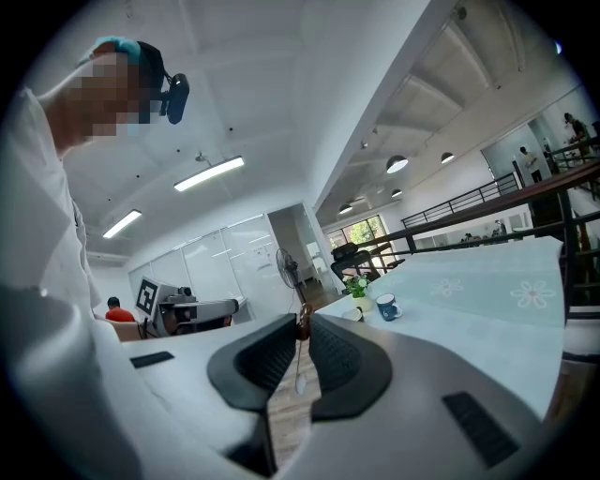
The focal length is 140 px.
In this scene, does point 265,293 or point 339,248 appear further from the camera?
point 265,293

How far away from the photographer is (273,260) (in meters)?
2.965

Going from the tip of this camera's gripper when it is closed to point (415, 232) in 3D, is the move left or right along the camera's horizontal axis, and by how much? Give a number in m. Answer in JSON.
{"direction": "right", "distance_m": 1.042}

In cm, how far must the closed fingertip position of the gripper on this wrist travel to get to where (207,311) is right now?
16.4

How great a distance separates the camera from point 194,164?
235.7cm

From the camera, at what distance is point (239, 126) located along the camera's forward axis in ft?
6.724

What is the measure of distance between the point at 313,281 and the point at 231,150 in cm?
473.3

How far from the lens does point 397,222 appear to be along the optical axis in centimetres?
632.7

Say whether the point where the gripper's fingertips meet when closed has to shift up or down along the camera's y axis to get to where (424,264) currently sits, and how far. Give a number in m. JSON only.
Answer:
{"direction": "down", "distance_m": 0.108}

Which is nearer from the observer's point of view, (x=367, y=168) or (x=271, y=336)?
(x=271, y=336)

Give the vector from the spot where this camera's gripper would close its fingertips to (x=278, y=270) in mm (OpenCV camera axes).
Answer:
(-449, 540, 2691)

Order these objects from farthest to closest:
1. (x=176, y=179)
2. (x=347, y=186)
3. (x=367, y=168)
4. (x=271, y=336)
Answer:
1. (x=347, y=186)
2. (x=367, y=168)
3. (x=176, y=179)
4. (x=271, y=336)

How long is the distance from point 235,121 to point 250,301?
11.434 ft

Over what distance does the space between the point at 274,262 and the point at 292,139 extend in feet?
9.210

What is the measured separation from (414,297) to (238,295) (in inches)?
118.60

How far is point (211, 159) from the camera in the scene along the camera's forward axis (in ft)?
8.099

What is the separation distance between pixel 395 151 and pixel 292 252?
5333 mm

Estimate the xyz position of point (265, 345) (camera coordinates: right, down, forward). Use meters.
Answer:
(-0.020, 0.059, 0.068)

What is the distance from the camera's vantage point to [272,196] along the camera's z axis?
3.190 meters

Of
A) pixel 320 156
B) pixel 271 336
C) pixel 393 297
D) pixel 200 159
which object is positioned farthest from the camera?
pixel 320 156

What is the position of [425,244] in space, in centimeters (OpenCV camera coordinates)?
(631.7, 15.9, 589.1)

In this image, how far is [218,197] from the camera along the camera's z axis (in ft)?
9.947

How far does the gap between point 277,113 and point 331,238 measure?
15.140 ft

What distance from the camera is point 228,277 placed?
2773 mm

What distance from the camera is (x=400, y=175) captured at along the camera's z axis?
5.478 m

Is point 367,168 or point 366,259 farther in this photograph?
point 367,168

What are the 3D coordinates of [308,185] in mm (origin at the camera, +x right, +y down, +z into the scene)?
(173, -1314, 3187)
